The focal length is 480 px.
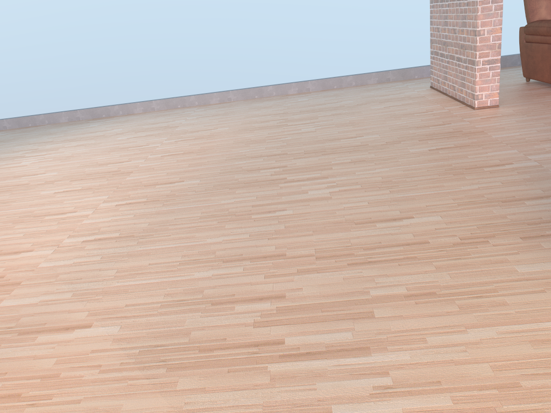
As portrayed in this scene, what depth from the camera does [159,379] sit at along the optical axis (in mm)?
1421

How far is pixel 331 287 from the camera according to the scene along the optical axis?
1.77 metres

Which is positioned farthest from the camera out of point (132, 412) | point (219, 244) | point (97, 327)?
point (219, 244)

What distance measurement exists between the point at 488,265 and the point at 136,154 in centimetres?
322

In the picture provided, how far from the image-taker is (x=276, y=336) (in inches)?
60.7

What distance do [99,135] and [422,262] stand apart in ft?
14.4

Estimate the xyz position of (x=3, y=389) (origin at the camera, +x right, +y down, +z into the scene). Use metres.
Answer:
(-0.84, 0.56, 1.47)

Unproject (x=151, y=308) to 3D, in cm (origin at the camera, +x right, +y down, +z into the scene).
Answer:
(-47, 39, 180)

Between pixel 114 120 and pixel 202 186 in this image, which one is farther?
pixel 114 120

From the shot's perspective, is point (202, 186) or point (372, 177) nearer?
point (372, 177)

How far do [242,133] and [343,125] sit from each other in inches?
36.9

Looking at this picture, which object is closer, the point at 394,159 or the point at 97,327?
the point at 97,327

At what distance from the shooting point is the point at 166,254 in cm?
222

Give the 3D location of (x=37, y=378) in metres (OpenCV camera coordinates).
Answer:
(-0.75, 0.54, 1.50)

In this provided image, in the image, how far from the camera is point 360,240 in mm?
2106

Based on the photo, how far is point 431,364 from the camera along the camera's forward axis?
1338 mm

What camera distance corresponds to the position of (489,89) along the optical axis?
13.4 feet

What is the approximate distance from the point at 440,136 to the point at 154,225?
2172 millimetres

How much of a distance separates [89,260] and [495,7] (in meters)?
3.61

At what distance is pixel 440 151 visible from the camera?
3.15 metres

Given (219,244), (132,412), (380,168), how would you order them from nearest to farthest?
(132,412) → (219,244) → (380,168)

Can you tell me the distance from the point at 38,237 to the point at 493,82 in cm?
368

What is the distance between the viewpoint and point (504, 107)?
4.10 m
